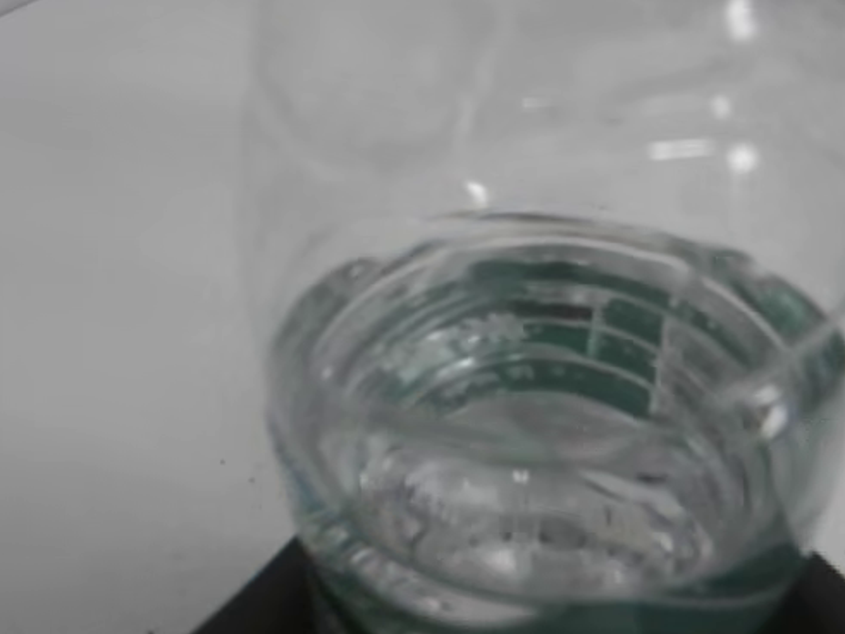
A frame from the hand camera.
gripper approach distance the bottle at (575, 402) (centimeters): 8
